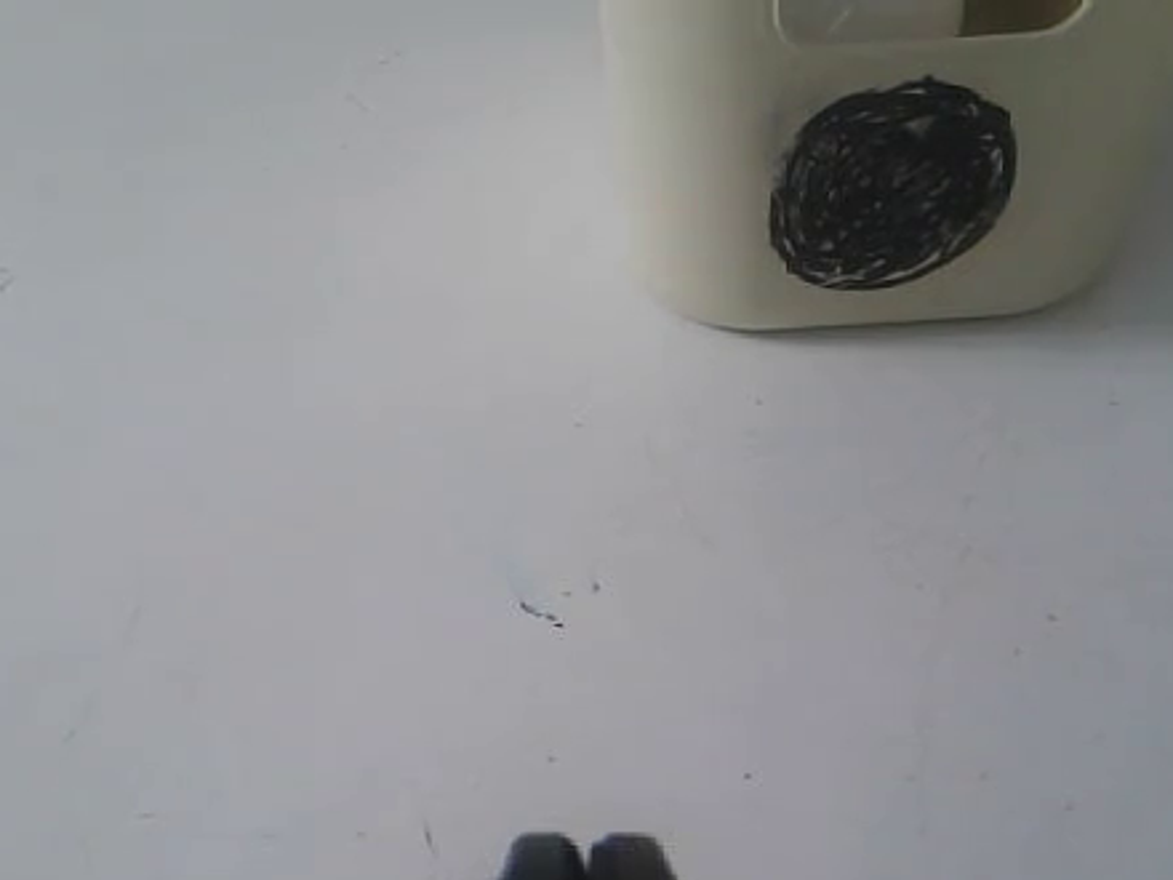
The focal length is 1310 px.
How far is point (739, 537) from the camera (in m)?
0.339
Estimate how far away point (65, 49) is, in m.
0.616
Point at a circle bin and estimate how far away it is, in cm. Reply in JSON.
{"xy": [891, 185], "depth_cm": 35.5}
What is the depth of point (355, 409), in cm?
39.1
